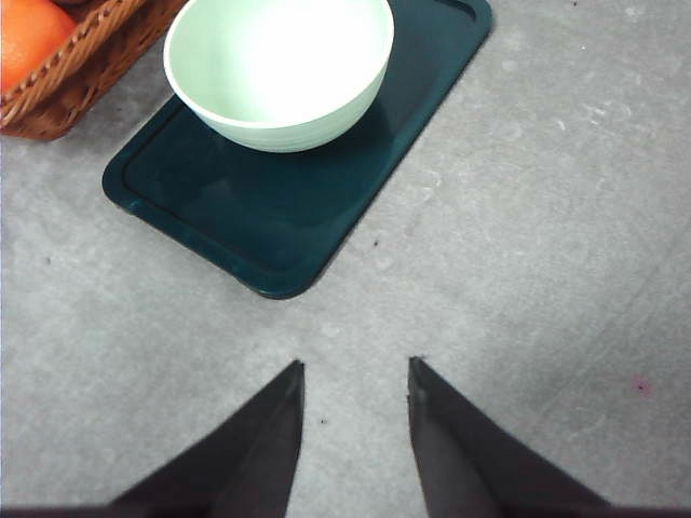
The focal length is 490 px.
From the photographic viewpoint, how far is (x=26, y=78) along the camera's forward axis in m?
0.276

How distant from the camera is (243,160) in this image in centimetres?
32.4

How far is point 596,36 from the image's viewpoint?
1.133 feet

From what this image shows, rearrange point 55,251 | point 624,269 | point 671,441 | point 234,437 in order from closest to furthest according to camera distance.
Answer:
point 234,437
point 671,441
point 624,269
point 55,251

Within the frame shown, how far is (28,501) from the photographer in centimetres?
25.0

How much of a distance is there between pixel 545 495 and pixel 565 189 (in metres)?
0.263

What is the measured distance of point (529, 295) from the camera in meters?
0.275

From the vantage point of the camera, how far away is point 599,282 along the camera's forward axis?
274mm

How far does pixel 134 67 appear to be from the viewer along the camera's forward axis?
36.8 cm

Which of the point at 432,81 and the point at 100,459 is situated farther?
the point at 432,81

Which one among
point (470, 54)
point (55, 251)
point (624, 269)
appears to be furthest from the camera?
point (470, 54)

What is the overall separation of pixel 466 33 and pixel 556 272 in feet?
0.608

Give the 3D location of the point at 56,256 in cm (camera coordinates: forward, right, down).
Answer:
(30.8, -18.7, -0.1)

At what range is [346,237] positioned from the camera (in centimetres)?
29.7

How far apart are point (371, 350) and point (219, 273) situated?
103mm

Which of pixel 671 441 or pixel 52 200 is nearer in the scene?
pixel 671 441

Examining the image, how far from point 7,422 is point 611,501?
315 millimetres

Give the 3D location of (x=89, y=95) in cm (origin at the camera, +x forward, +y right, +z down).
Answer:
(34.4, -18.6, -11.4)

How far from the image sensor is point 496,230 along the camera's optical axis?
0.957 ft

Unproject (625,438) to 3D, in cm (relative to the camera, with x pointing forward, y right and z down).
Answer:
(24.2, 13.3, 8.9)

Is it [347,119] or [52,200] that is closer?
[347,119]

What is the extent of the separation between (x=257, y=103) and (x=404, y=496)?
0.833 ft

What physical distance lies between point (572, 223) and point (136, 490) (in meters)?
0.276
